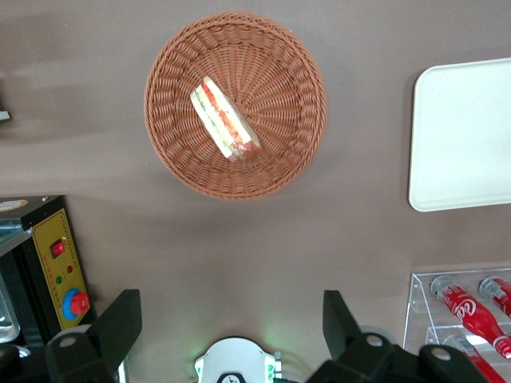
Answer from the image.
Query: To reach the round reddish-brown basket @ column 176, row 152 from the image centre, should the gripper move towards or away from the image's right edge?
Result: away from
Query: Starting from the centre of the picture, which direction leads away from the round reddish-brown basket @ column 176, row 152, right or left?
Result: right
